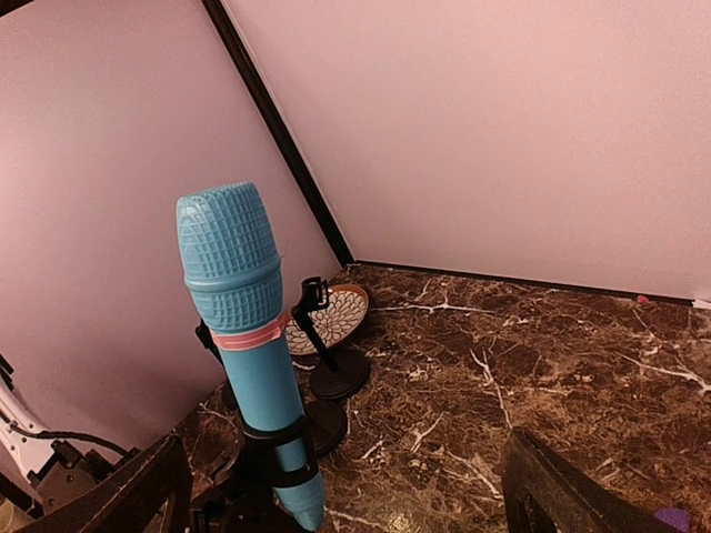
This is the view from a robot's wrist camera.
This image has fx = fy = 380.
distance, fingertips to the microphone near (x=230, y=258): 0.092 metres
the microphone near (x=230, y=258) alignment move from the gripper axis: left: 0.047 metres, up: 0.026 metres
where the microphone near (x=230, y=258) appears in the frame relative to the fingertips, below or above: above
